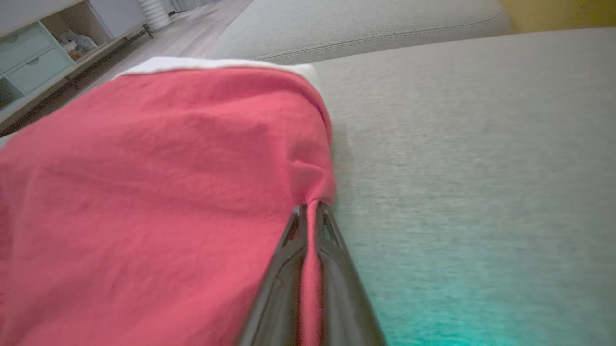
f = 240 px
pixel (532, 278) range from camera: 77 millimetres
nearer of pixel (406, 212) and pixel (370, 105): pixel (406, 212)
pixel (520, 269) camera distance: 79 millimetres
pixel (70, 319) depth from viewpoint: 76 millimetres
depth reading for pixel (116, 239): 89 millimetres
